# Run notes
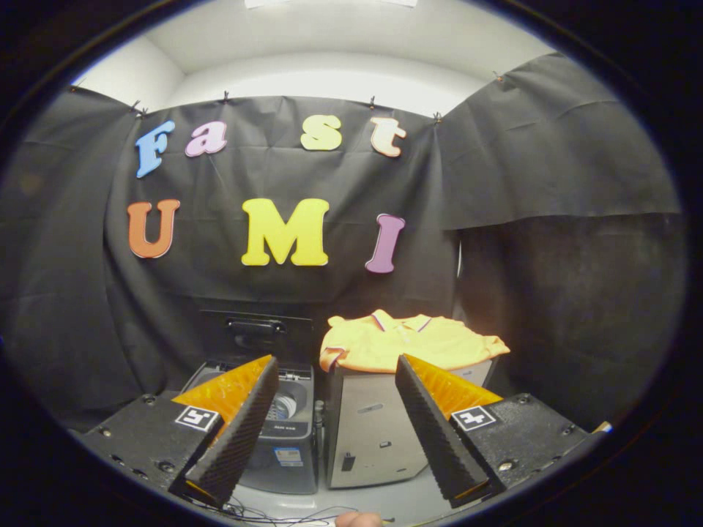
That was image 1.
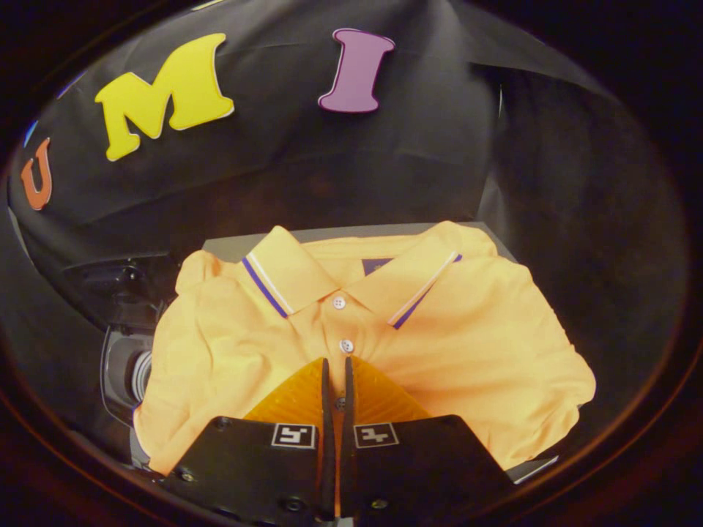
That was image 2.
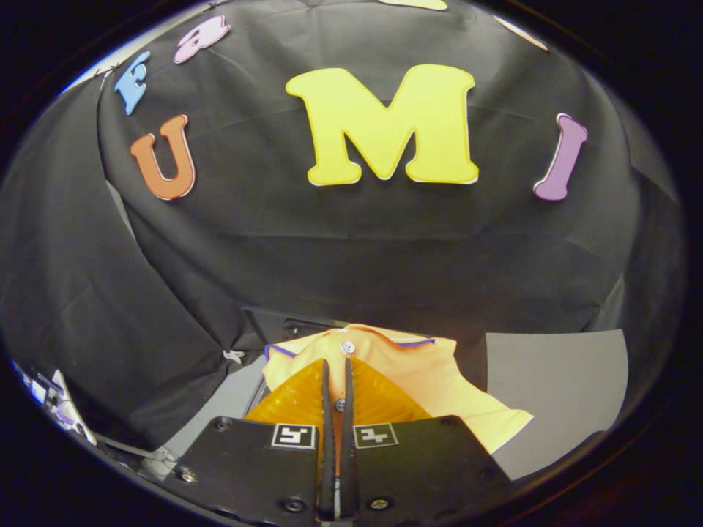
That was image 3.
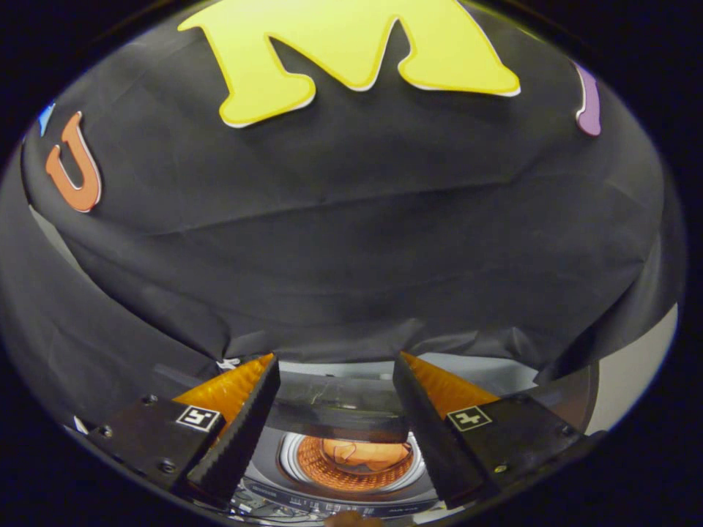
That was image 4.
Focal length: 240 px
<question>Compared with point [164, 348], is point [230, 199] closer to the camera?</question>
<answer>Yep.</answer>
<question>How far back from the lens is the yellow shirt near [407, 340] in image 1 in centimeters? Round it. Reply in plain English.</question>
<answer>It's roughly 50cm from the lens.</answer>
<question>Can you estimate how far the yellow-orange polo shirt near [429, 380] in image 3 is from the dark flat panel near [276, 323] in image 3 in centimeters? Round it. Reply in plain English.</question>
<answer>Looks like 31cm.</answer>
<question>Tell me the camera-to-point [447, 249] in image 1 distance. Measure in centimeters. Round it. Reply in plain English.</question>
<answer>The camera is 104cm from point [447, 249] in image 1.</answer>
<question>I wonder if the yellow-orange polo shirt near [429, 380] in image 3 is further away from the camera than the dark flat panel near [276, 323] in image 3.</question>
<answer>Nope.</answer>
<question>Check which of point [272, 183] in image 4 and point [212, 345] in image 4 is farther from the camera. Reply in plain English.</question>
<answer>Point [212, 345] in image 4, by depth.</answer>
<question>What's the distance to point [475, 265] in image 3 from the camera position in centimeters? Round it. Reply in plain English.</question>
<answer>Estimated at 62cm.</answer>
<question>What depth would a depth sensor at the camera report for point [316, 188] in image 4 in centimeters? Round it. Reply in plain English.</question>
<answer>Maybe 33cm.</answer>
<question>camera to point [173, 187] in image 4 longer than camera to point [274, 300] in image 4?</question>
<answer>Nope.</answer>
